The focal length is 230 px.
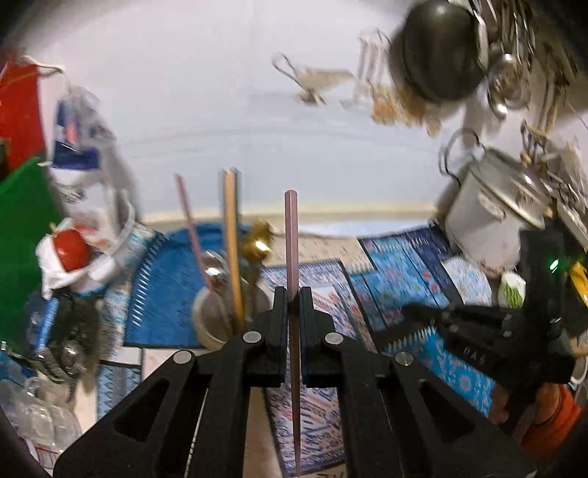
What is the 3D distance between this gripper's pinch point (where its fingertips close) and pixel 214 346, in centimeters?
12.2

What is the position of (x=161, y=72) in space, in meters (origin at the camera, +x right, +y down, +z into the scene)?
(-0.199, -0.245, 0.226)

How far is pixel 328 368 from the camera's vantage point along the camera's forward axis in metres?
0.068

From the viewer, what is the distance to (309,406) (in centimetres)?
22.6

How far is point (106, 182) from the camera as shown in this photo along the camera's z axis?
0.713ft

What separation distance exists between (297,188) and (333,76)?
0.222m

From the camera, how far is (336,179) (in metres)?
0.434

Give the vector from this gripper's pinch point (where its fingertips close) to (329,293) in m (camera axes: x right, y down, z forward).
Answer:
(0.059, 0.060, 0.233)

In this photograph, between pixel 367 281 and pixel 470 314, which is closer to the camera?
pixel 470 314

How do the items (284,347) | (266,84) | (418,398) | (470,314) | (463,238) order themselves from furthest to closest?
(463,238), (266,84), (470,314), (284,347), (418,398)

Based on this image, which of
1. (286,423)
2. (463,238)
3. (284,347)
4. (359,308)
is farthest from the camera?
(463,238)

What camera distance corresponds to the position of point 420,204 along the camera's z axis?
0.535 meters

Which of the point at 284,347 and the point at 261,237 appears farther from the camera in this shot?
the point at 261,237

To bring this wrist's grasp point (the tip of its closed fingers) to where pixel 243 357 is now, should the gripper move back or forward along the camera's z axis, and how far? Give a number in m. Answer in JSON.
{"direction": "back", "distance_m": 0.062}

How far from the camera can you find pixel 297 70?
0.912 ft

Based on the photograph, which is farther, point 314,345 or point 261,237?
point 261,237

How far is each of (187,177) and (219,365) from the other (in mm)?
370

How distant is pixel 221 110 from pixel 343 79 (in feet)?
0.661

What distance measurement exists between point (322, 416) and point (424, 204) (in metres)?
0.553

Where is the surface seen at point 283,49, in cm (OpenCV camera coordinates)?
(-1.6, -27.9, 24.9)

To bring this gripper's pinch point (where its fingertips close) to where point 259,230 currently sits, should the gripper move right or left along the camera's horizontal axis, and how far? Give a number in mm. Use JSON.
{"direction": "left", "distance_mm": 38}

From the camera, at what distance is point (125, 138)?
0.275 metres

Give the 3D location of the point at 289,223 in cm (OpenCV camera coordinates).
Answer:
(-0.3, -0.9, 13.9)

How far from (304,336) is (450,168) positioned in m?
0.601

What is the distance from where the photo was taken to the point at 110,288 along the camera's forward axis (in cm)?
26.7

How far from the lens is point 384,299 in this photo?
36.0 centimetres

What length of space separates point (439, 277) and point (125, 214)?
612 mm
